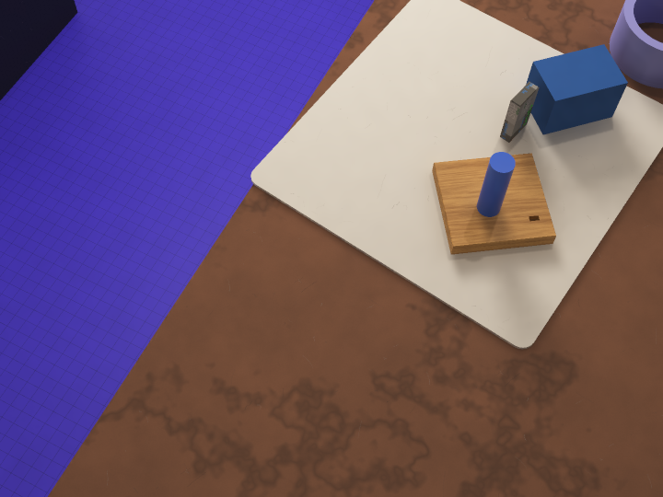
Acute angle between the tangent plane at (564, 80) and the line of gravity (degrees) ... 90
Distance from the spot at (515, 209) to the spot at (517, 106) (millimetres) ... 89
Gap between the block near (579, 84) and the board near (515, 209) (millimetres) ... 34
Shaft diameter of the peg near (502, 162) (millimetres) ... 20
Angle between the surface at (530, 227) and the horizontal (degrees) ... 0
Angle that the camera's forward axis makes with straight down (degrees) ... 30
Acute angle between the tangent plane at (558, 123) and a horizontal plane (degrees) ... 90
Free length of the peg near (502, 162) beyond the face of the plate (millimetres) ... 66
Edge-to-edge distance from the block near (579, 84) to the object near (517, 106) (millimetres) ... 9
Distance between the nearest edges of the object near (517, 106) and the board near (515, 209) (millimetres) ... 22
